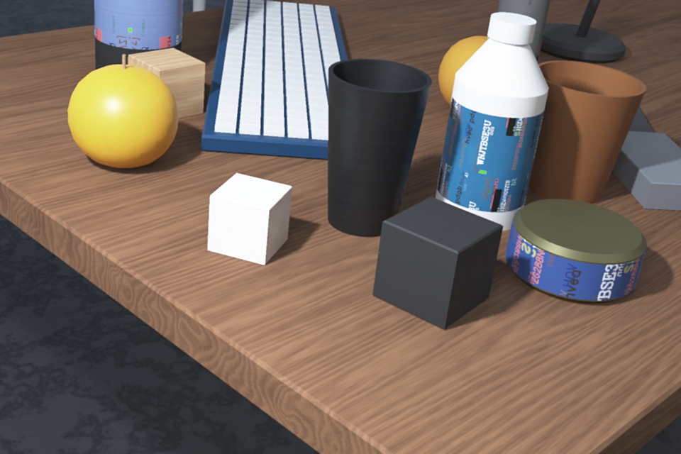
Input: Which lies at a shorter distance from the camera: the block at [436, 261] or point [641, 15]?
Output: the block at [436, 261]
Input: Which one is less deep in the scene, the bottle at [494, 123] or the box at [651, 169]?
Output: the bottle
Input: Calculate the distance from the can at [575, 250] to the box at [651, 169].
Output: 203 millimetres
